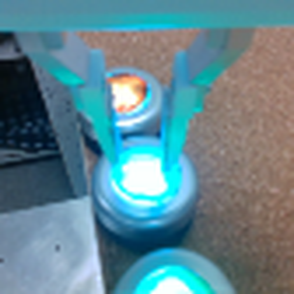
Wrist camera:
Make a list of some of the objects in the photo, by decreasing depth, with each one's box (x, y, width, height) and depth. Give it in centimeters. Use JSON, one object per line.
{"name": "black keyboard", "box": [0, 60, 60, 104], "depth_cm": 191.6}
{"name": "white metal panel", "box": [35, 66, 53, 130], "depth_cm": 119.9}
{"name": "white metal panel", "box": [0, 196, 105, 98], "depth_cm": 71.3}
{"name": "round glowing puck light", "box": [80, 66, 84, 84], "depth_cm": 27.6}
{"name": "round glowing puck light", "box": [91, 136, 105, 109], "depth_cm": 22.0}
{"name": "round glowing puck light", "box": [116, 248, 118, 46], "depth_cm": 19.6}

